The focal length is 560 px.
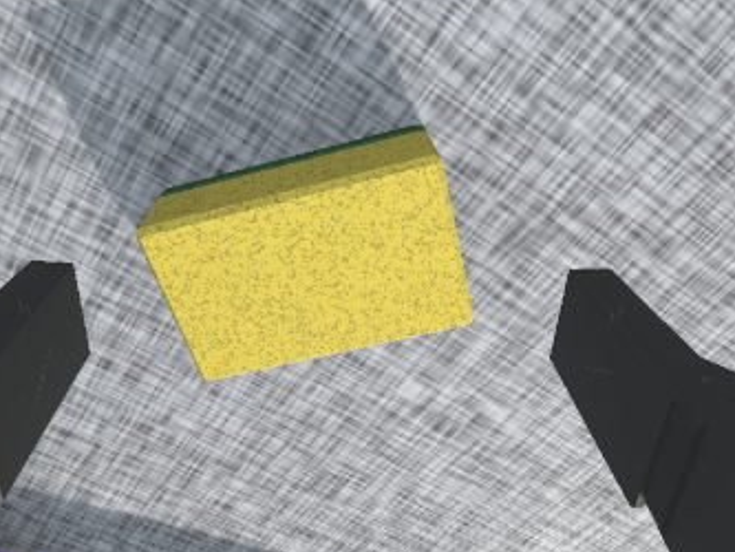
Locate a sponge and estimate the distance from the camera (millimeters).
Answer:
(310, 255), 162 millimeters

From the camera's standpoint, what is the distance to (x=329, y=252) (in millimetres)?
162

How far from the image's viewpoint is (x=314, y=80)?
164 millimetres

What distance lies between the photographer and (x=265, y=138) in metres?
0.173

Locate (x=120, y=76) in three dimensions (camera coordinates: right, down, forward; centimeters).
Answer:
(-7.7, -6.1, 15.9)

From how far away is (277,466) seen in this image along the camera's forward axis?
25.4 centimetres

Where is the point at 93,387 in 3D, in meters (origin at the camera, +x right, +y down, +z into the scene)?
(-0.110, 0.043, 0.224)

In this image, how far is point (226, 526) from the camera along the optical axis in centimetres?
27.2

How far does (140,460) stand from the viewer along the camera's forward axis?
24.7cm

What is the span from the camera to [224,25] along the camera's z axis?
0.153m

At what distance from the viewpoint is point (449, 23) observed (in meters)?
0.158
